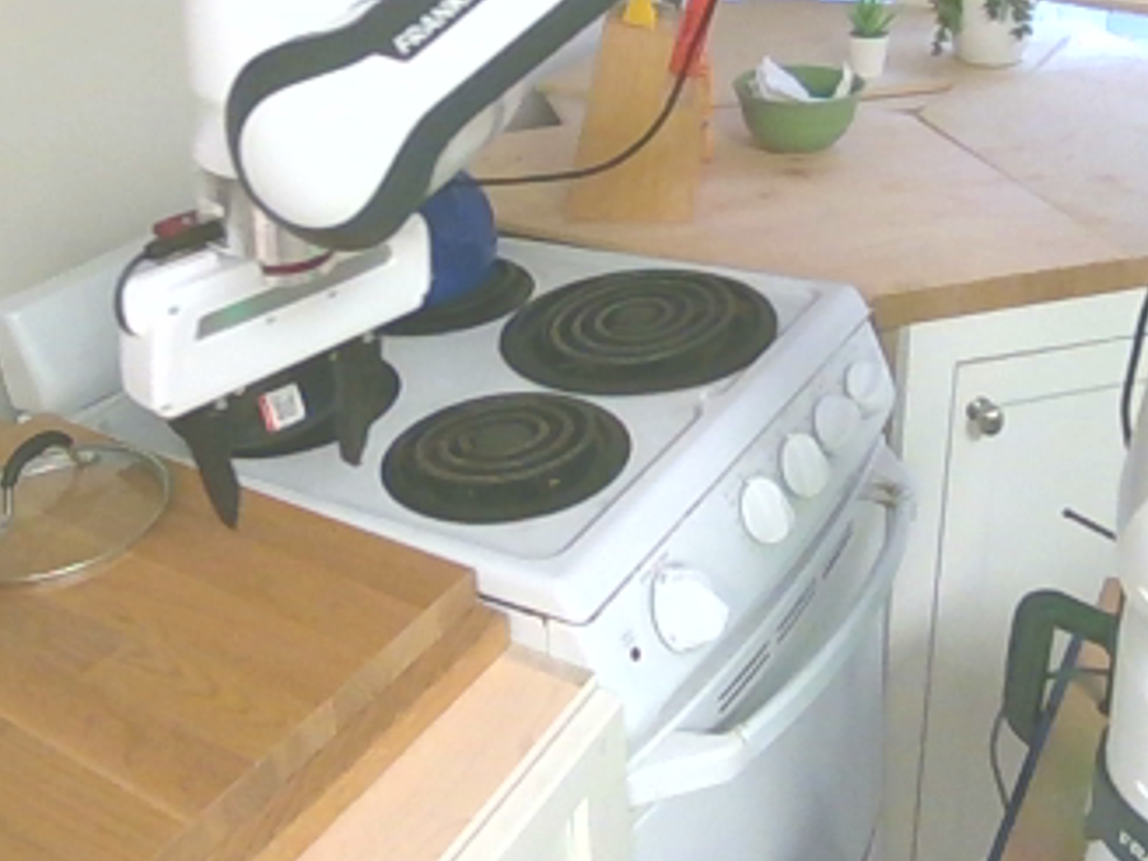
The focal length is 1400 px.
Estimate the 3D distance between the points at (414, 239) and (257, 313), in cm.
11.3
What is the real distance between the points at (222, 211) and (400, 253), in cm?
13.3
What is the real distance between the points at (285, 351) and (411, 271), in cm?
9.8
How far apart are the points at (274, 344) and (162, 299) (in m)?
0.09
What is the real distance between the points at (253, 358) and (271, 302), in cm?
3.3
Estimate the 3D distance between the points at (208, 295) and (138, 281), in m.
0.04
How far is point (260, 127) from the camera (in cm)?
61.7
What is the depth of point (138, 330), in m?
0.74
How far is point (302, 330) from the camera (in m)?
0.81
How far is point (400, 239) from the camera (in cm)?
83.7
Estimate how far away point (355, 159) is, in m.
0.61
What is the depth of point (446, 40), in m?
0.59
